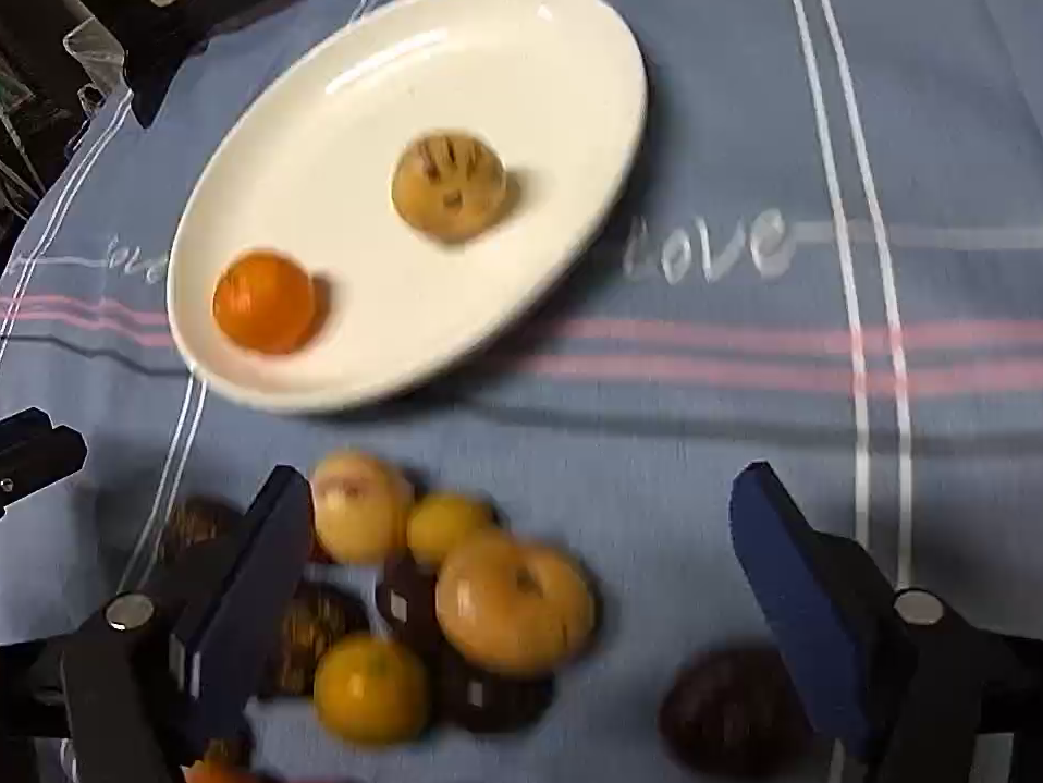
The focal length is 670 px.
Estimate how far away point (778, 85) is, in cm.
25.4
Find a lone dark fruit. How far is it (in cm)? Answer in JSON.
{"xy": [732, 711], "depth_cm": 14.2}
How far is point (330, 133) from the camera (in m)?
0.369
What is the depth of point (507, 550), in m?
0.184
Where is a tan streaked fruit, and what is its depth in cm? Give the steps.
Location: (449, 188)
Endpoints: (409, 146), (490, 228)
Size in pixels = √((490 - 409)² + (228 - 146)²) = 115 px
Real size ≈ 4.6 cm
Distance = focal length · real size / size in pixels = 670 · 4.6 / 115 = 26.8 cm
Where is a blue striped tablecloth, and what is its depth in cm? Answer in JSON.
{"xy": [1026, 461], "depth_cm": 14.8}
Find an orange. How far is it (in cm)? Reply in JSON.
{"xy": [266, 303], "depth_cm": 26.5}
